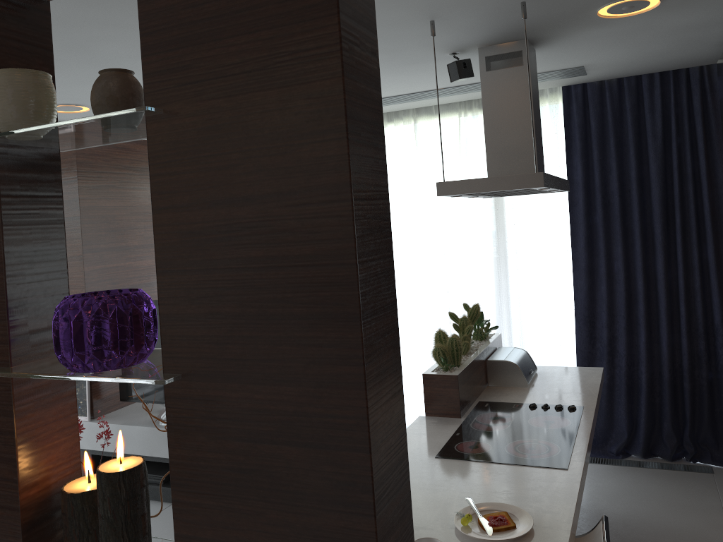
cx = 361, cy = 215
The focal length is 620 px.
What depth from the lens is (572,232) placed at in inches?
171

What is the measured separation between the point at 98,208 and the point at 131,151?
562mm

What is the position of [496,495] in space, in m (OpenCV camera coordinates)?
(0.45, 0.95, 2.11)

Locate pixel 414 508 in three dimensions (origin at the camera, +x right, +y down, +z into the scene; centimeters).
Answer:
(17, 97, 205)

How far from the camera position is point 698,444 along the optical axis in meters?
4.08

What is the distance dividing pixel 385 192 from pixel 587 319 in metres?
3.93

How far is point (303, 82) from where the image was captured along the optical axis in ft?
2.24

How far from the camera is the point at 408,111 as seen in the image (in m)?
4.83

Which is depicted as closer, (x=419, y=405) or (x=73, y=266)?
(x=73, y=266)

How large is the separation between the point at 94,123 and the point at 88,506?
0.53 m

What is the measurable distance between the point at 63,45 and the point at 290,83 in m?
2.35

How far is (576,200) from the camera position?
432cm

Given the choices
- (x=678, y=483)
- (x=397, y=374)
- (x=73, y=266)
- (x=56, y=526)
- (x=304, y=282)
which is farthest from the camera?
(x=73, y=266)

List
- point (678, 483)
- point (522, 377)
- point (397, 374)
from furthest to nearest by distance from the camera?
point (678, 483) > point (522, 377) > point (397, 374)

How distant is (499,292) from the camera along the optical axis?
457 centimetres

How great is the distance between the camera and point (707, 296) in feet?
13.3

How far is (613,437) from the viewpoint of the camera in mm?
4286

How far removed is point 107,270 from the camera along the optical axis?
4461 mm

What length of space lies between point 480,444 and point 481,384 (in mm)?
773

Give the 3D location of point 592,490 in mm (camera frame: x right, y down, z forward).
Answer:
(1396, 1659, 3764)

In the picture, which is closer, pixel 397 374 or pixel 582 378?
pixel 397 374

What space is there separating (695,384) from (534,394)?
5.07 feet

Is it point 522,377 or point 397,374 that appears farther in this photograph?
point 522,377
